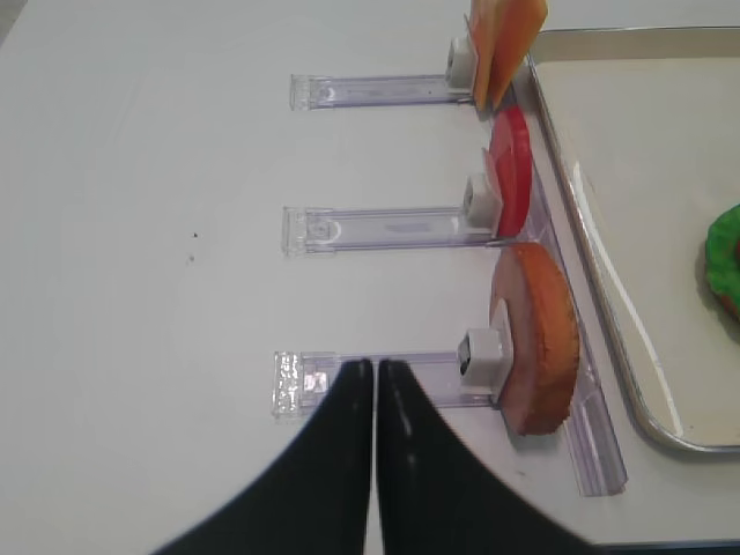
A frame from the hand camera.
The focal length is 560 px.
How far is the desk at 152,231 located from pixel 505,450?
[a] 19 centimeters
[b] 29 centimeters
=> b
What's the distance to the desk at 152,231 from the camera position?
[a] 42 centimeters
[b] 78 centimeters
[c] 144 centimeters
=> a
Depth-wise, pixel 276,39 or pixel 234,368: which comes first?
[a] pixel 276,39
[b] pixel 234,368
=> b
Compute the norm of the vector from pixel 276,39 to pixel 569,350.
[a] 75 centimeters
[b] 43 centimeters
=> b
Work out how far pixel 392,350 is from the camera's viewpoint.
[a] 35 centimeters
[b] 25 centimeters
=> a
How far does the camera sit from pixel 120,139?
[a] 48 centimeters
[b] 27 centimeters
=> a
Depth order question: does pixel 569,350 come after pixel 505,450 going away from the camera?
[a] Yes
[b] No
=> b
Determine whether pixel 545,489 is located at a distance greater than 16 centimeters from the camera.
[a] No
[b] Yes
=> b
